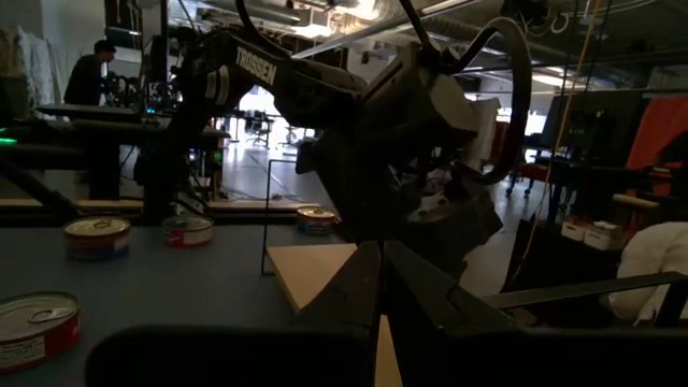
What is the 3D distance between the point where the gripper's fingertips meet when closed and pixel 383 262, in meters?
0.020

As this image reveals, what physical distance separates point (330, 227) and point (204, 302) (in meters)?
0.360

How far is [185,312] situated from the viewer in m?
0.420

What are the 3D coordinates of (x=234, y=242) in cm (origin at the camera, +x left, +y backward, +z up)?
(20.9, -66.0, -8.8)

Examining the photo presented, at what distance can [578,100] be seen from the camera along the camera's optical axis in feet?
8.209

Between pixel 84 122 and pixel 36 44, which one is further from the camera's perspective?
pixel 36 44

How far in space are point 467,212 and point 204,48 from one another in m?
0.385

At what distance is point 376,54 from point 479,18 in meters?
1.221

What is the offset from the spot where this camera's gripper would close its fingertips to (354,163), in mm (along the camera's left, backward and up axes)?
(4, -160, 43)

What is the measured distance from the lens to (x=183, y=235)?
603 millimetres

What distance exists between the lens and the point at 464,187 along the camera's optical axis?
0.831 ft

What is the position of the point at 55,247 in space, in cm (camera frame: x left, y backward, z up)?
(45.3, -54.1, -8.1)

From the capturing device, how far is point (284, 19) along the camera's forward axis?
4.242 metres

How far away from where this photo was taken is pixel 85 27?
3389 mm

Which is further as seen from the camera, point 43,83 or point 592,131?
point 43,83

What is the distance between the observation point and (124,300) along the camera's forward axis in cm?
42.7

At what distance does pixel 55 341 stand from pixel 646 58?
15.929 feet

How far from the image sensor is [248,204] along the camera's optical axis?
33.07 inches

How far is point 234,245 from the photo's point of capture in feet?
2.106

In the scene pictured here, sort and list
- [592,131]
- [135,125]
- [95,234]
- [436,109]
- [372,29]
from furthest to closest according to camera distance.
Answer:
[372,29]
[592,131]
[135,125]
[95,234]
[436,109]

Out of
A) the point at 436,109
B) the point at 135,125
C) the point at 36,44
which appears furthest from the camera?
the point at 36,44

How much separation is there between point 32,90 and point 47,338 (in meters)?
3.865

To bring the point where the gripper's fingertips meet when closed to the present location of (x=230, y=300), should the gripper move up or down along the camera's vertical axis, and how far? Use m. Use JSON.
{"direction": "down", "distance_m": 0.118}

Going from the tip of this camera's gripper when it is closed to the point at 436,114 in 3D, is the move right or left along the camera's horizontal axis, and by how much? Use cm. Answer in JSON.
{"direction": "right", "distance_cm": 4.7}

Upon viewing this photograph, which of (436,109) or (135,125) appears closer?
(436,109)

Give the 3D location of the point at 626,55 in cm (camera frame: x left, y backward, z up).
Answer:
(-288.4, -358.5, 144.4)

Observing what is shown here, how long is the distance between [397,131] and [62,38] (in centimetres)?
435.5
